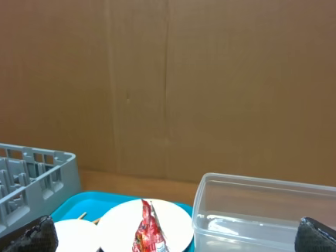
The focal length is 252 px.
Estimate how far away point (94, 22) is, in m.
0.601
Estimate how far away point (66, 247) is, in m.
0.392
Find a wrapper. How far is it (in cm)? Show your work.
Pixel: (147, 233)
Opposite edges: (134, 238), (161, 229)
Apparent size = sqrt((161 - 134)^2 + (238 - 229)^2) = 28 px
Actual size ≈ 5.0 cm
Distance = focal length * actual size / apparent size = 252 * 5.0 / 28 = 45.0 cm
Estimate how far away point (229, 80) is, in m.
0.583
